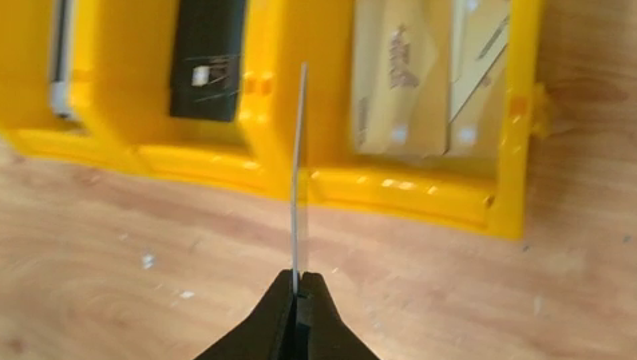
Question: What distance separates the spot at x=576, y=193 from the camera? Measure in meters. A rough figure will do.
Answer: 0.27 meters

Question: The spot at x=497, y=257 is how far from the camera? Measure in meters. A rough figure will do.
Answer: 0.29 meters

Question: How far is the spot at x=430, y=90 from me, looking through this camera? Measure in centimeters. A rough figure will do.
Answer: 30 centimeters

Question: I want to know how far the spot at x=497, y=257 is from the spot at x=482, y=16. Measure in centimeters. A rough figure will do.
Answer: 12 centimeters

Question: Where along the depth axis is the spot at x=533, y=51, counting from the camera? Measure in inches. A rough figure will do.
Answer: 8 inches

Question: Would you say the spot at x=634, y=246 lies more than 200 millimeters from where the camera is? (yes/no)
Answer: yes

